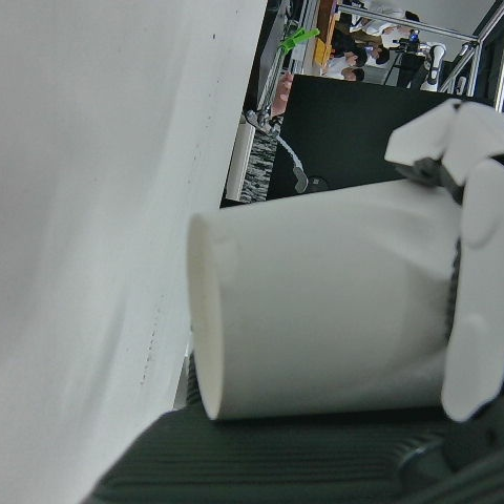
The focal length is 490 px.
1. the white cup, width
Roughly 5.9 centimeters
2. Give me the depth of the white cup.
Roughly 10.5 centimeters
